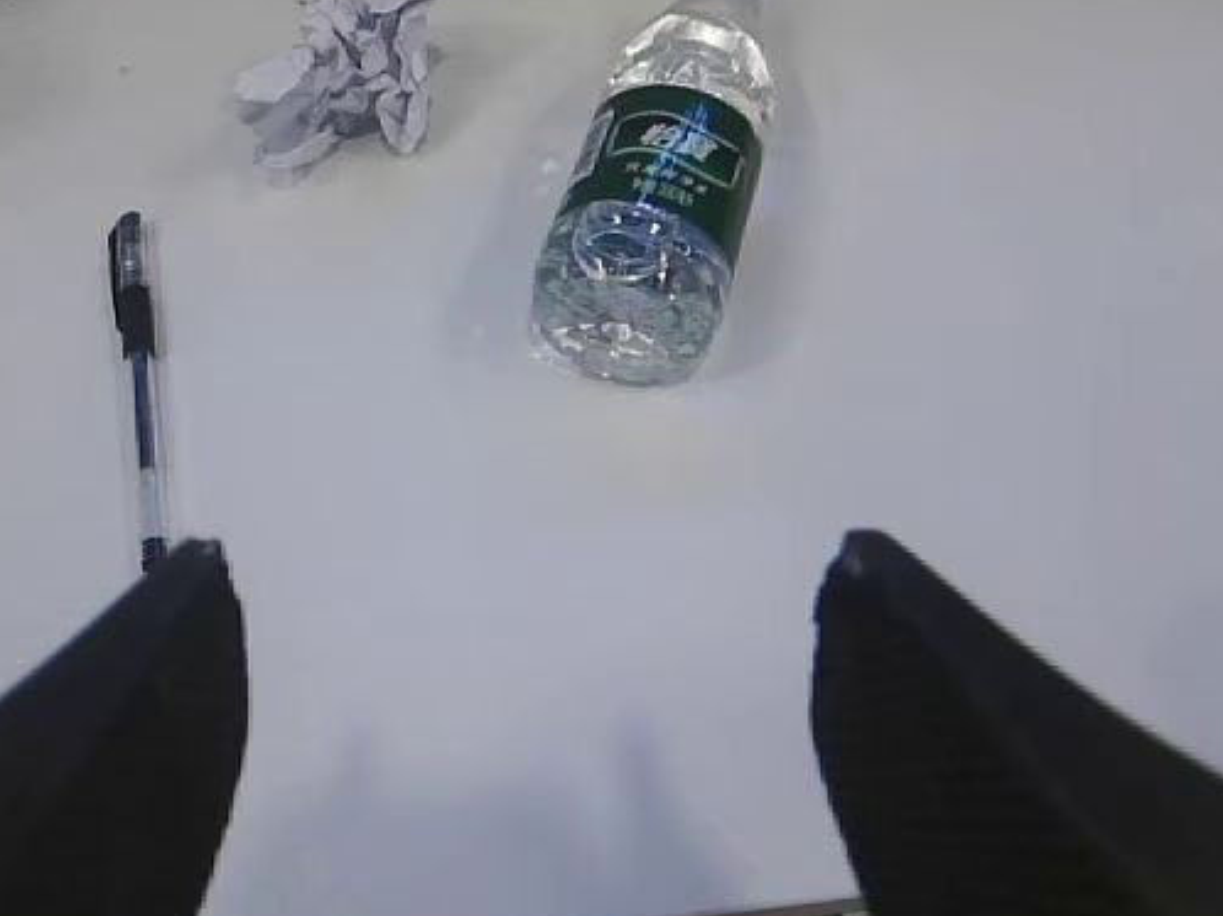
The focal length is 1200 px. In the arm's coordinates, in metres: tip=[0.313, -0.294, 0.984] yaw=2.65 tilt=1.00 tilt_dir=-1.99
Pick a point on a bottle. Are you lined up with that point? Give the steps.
Bottle: pixel (661, 202)
Going straight down, the gripper lands at: (615, 878)
Error right in the image ≈ 0.026 m
Error up in the image ≈ 0.181 m
Image right, in the arm's axes = (cos(yaw), sin(yaw)) = (cos(2.65), sin(2.65)) = (-0.882, 0.472)
Image up, in the arm's axes = (-sin(yaw), cos(yaw)) = (-0.472, -0.882)
Move = error right × image right + error up × image up = 0.026 × (-0.882, 0.472) + 0.181 × (-0.472, -0.882) = (-0.108, -0.147) m
Goal = tip + move = (0.313, -0.294) + (-0.108, -0.147) = (0.205, -0.441) m
Length of the move = √((-0.108)² + (-0.147)²) = 0.182 m
Lined up (within 0.02 m)? 0.182 ≥ 0.02, so no
